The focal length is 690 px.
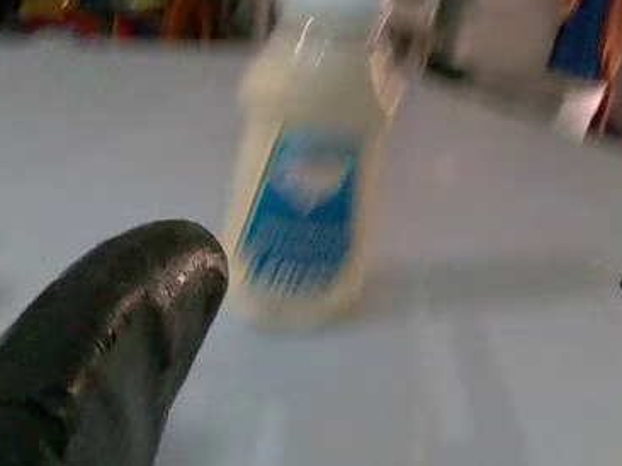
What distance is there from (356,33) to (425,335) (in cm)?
12.4

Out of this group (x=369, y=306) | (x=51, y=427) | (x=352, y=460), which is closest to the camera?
(x=51, y=427)

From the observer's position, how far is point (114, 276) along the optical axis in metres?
0.082

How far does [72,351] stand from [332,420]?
0.540 ft

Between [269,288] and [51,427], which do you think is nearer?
[51,427]

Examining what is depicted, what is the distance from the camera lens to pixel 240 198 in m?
0.251

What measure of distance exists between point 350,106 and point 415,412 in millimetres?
108

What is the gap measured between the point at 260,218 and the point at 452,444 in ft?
0.333

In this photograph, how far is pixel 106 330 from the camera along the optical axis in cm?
7.2

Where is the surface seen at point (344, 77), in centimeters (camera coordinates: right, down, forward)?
(1.1, -5.3, 23.1)

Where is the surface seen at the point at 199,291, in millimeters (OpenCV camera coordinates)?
(-15, 8, 94)

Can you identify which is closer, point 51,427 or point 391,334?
point 51,427

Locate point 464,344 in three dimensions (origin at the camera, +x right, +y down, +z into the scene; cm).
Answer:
(6.3, 4.6, 27.7)

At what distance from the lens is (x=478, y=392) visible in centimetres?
24.9

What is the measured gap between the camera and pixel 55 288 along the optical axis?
0.270 feet

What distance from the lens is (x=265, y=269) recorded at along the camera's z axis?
255mm

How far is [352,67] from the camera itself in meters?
0.231

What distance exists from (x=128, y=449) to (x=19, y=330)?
0.017 m

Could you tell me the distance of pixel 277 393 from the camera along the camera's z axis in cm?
23.0

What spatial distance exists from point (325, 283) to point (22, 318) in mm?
192

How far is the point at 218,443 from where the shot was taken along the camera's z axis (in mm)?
205

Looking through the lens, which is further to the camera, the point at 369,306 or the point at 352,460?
the point at 369,306

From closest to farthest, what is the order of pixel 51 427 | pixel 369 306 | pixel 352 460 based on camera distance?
pixel 51 427, pixel 352 460, pixel 369 306
